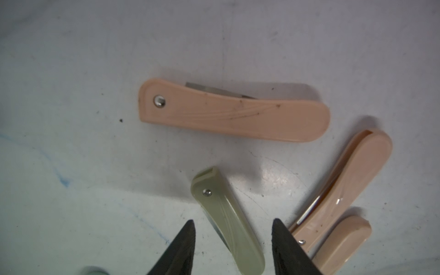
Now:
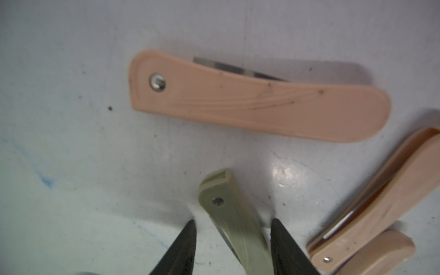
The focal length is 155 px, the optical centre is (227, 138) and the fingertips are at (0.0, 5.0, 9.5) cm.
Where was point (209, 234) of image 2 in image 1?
[201, 225]
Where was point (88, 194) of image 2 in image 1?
[99, 192]
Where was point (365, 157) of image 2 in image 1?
[322, 154]
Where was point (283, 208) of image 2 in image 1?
[262, 199]
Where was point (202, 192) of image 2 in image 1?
[194, 186]
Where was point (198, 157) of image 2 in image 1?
[190, 157]
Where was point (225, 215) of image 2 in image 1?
[213, 204]
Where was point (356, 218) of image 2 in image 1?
[320, 205]
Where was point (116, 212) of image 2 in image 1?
[122, 207]
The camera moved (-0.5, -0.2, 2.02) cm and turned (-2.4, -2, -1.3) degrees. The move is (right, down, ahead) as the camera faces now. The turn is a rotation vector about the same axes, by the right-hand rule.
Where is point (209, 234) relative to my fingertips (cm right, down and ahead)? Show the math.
In image 1: (201, 225)
Lens distortion: small
With the camera's turn undone = (201, 225) rotated by (2.4, 2, 1.3) degrees = (205, 216)
Shift in y = 216 - 234 = -18 px
Pixels from centre = 216 - 138 = 78 px
Depth = (focal length * move down - pixels from centre * move ahead) / shift = (155 * (-0.2) - 78 * 2.02) / (-18) = (-31 - 157.56) / (-18) = -188.56 / (-18) = 10.5 cm
Right of the camera ≈ -1.3 cm
Down from the camera ≈ 6.1 cm
From the fingertips = (right, down, depth) - fingertips = (-1.3, 6.1, 10.5) - (0.0, 5.0, 9.5) = (-1.3, 1.1, 1.0) cm
Would closing now pinch that exact spot? maybe
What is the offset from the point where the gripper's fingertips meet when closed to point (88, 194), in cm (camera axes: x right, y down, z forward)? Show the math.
In image 1: (99, 192)
Lens distortion: small
With the camera's turn undone = (99, 192) rotated by (2.4, 2, 1.3) degrees = (108, 181)
Shift in x = 108 - 88 = 20 px
Pixels from centre = 108 - 227 = -119 px
Depth = (focal length * move right - pixels from centre * move ahead) / shift = (155 * (-0.5) - (-119) * 2.02) / 20 = (-77.5 - (-240.38)) / 20 = 162.88 / 20 = 8.1 cm
Right of the camera = (x - centre x) * depth / focal length = (88 - 227) * 8.1 / 155 = -7.3 cm
Down from the camera = (y - centre y) * depth / focal length = (194 - 138) * 8.1 / 155 = 2.9 cm
From the fingertips = (right, down, depth) - fingertips = (-7.3, 2.9, 8.1) - (0.0, 5.0, 9.5) = (-7.3, -2.1, -1.4) cm
Would closing now pinch that exact spot? no
